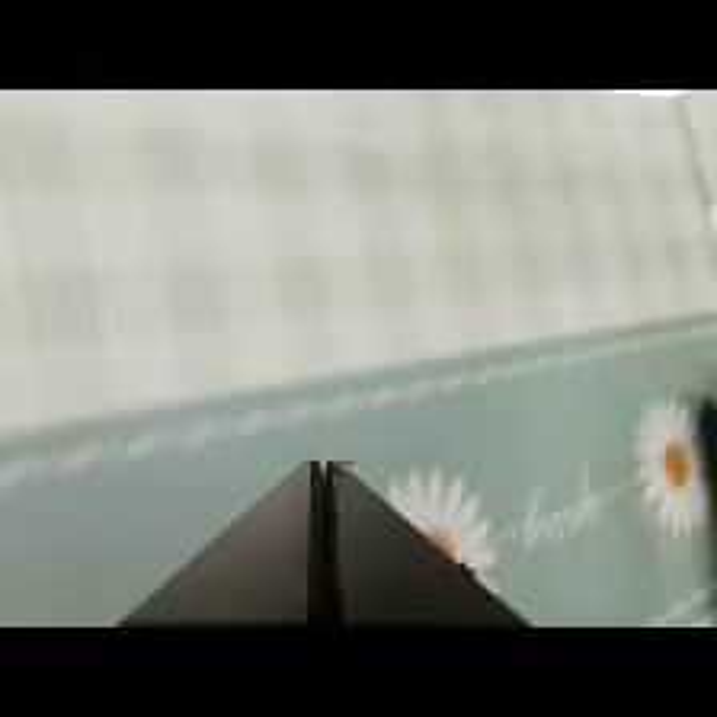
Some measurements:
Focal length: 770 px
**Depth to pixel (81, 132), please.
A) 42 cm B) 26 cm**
A

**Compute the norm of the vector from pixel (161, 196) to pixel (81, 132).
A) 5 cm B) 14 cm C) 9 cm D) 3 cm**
A

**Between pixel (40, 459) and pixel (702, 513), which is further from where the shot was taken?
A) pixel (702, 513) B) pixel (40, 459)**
A

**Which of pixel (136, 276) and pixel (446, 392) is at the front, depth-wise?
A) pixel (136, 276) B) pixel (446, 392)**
A

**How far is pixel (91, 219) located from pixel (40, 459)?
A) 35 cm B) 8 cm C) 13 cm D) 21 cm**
C

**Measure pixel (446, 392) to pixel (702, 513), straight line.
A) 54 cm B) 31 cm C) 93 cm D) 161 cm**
B

